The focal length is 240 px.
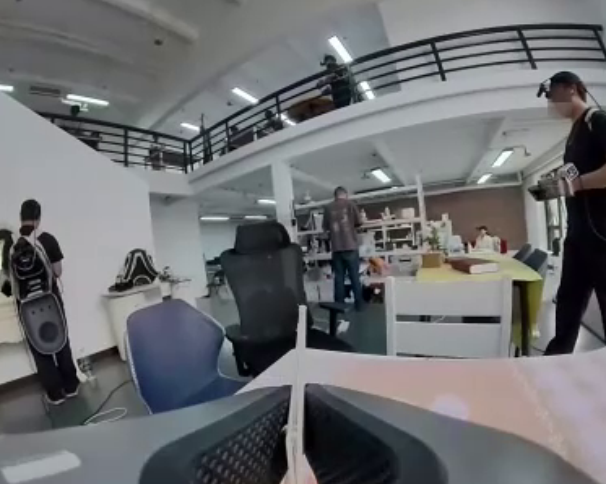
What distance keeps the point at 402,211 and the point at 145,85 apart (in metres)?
6.85

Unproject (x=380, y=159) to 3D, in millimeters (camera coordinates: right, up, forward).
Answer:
(1557, 1669, 4762)

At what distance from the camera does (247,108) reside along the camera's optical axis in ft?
14.08

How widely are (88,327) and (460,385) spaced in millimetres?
3020

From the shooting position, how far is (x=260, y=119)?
4652 millimetres

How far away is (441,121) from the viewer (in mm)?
2741

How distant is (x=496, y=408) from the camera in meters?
0.24

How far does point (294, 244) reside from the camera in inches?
60.53

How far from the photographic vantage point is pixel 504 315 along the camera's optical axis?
534mm

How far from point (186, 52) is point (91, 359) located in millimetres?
6132

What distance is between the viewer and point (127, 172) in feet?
8.80

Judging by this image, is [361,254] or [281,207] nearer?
[361,254]

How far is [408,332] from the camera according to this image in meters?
0.68

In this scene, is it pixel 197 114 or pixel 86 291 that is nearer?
pixel 86 291

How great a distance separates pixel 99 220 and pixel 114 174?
61.3cm

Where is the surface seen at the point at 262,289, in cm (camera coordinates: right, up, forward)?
(-23.6, -27.5, 138.9)

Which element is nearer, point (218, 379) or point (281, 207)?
point (218, 379)
